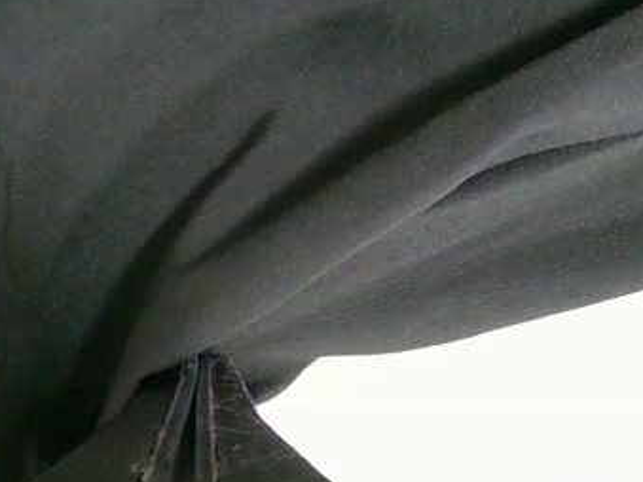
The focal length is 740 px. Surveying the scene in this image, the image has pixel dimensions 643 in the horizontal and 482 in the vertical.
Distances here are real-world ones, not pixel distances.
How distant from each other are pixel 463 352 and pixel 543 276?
0.03 m

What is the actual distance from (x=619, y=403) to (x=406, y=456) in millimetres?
77

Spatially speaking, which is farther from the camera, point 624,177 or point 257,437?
point 624,177

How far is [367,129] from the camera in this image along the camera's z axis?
141mm

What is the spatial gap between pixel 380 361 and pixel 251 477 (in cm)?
9.2

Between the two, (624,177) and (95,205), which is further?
(624,177)

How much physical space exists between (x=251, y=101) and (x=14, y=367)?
66mm

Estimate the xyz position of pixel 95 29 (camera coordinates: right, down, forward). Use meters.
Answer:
(-0.035, -0.033, 0.115)

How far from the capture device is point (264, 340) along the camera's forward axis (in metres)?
0.15

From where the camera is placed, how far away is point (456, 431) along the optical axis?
0.656ft

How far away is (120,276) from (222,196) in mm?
24

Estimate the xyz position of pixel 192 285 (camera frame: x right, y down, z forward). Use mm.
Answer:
(-24, 8, 135)

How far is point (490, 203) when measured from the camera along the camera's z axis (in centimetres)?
15.8

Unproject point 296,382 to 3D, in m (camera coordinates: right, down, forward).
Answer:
(-0.006, 0.031, 0.163)

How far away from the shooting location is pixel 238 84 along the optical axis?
0.13 m

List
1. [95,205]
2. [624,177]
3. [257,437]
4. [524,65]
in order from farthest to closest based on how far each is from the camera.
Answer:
[624,177] > [524,65] > [95,205] > [257,437]

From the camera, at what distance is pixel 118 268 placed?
0.436 ft

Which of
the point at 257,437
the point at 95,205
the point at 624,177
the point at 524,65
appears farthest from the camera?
the point at 624,177

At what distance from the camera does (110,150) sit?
125mm

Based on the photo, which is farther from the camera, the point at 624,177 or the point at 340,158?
the point at 624,177

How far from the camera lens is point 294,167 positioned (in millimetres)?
139

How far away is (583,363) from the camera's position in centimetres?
21.4
